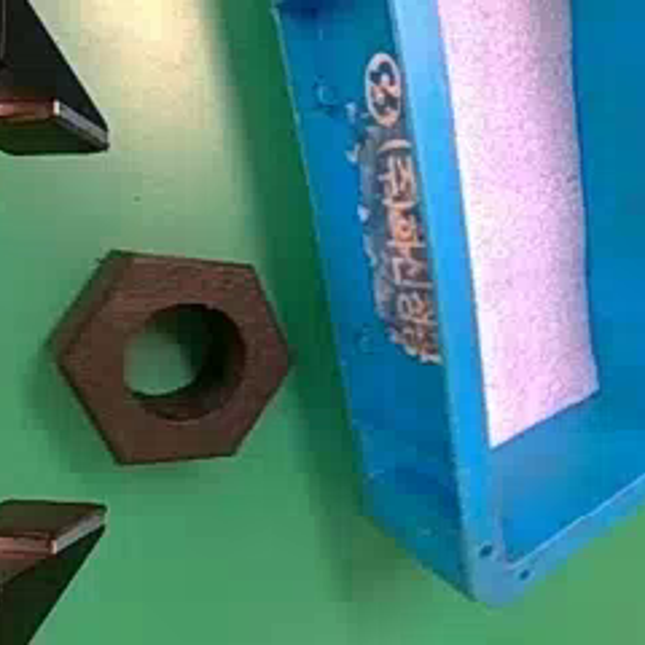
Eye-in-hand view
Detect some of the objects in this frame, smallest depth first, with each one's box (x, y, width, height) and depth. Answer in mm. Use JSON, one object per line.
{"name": "brown hexagonal nut", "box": [54, 253, 236, 212], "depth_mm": 256}
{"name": "white foam sheet", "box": [438, 0, 161, 446], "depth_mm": 358}

